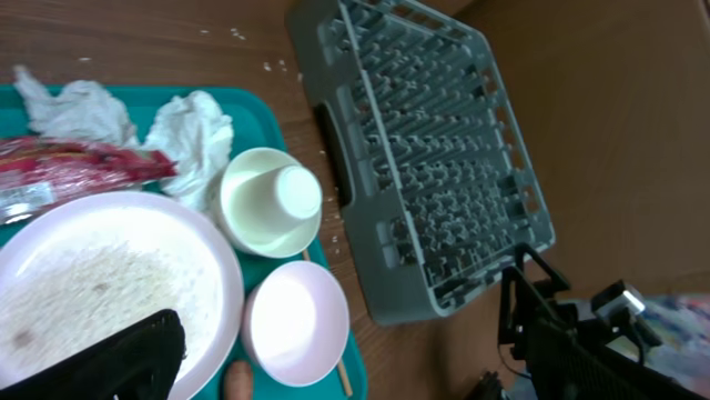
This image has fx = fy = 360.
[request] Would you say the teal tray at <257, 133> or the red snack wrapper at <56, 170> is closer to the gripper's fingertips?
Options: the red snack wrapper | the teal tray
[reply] the red snack wrapper
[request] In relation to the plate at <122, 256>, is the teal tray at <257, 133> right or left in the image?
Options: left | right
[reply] right
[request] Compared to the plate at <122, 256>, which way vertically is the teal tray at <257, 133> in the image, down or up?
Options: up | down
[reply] up
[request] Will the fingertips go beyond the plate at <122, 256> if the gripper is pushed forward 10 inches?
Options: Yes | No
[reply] Yes
